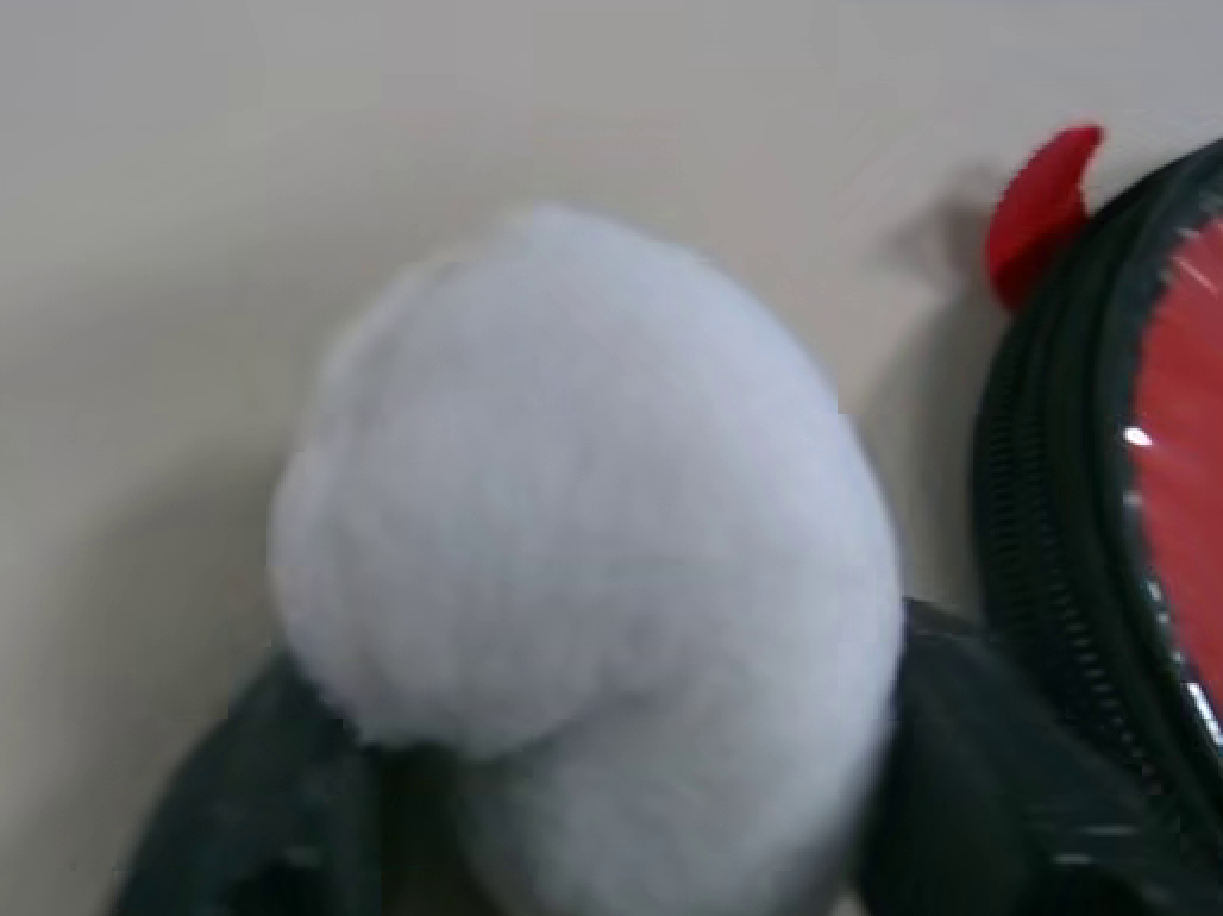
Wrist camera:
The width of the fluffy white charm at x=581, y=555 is 0.057 m.
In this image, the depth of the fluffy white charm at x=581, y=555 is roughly 0.065 m.
